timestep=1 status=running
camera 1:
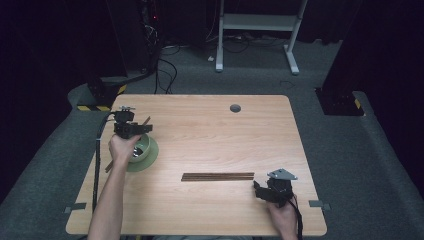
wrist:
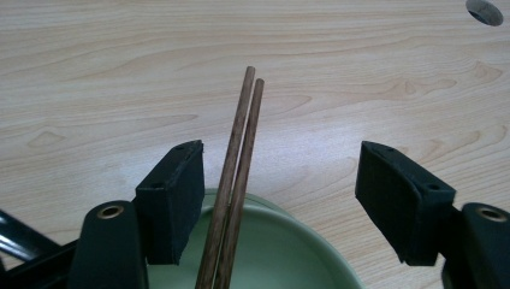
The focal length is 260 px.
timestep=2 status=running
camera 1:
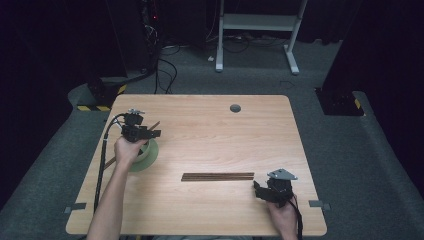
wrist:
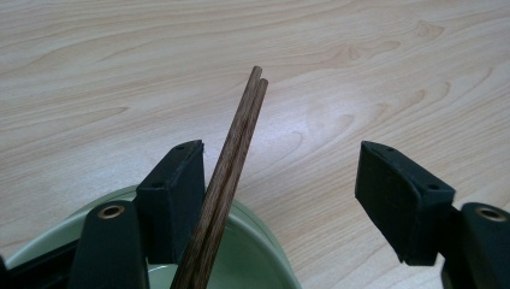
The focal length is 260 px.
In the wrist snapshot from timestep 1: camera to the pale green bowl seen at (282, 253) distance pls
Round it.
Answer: 12 cm
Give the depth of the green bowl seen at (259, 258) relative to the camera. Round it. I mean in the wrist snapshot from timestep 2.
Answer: 11 cm
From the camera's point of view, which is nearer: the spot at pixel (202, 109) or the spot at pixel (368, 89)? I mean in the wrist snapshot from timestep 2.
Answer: the spot at pixel (202, 109)
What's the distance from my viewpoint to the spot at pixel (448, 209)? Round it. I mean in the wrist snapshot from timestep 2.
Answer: 7 cm
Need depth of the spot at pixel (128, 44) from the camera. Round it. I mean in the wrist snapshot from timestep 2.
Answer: 21 cm
